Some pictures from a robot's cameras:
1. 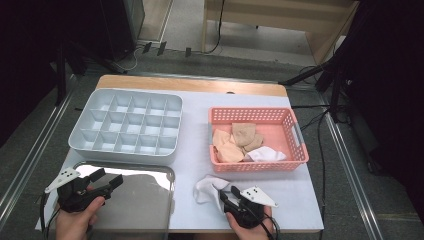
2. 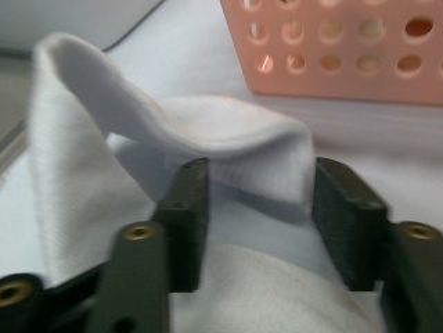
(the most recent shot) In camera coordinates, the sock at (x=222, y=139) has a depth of 10.4 cm.
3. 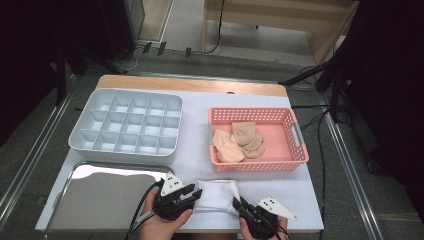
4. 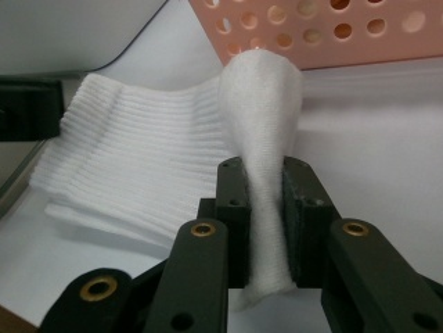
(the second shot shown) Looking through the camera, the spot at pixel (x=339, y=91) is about 13.6 cm away.
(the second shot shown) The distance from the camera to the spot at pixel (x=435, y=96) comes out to 11.9 cm.
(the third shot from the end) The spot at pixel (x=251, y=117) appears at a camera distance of 10.8 cm.
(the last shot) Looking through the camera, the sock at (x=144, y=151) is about 16.1 cm away.
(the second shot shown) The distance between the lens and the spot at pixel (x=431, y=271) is 5.3 cm.
